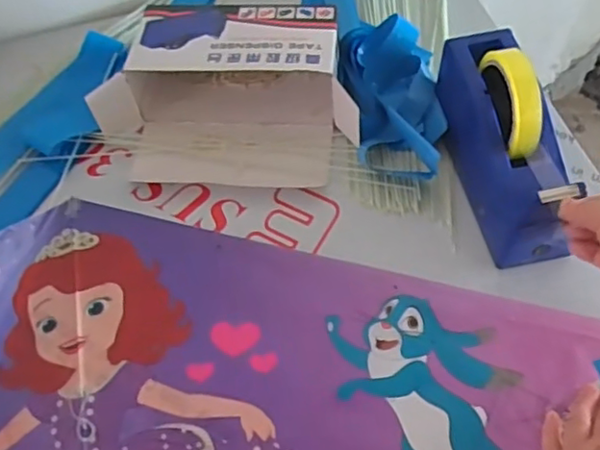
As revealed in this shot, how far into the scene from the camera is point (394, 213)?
1.879 feet

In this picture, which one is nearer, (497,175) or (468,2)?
(497,175)

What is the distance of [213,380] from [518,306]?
0.874 ft

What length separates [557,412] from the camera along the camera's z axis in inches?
18.28

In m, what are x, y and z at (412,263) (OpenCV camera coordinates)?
(0.101, 0.035, 0.547)

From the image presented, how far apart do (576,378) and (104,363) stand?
0.389m

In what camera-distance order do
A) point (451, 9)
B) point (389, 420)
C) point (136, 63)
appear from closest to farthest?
point (389, 420) < point (136, 63) < point (451, 9)

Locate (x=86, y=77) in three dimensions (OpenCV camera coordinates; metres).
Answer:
(-0.242, -0.167, 0.689)

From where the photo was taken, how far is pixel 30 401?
1.666 feet

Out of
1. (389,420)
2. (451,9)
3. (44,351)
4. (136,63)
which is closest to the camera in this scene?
(389,420)

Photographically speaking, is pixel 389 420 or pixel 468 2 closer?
pixel 389 420

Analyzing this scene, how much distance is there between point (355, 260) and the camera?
0.555 metres

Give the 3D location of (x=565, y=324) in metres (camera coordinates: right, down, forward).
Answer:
(0.224, 0.084, 0.506)

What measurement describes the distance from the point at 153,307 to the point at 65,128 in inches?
9.34

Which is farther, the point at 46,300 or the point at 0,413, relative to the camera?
the point at 46,300

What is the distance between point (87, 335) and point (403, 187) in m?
0.320

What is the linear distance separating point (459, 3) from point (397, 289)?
15.56 inches

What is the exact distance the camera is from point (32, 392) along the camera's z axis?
510 mm

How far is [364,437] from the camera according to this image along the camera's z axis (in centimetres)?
47.0

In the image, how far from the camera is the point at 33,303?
1.817 feet

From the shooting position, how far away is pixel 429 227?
56.2 cm

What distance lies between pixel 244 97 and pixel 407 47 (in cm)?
18.3

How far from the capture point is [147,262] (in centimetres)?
57.2
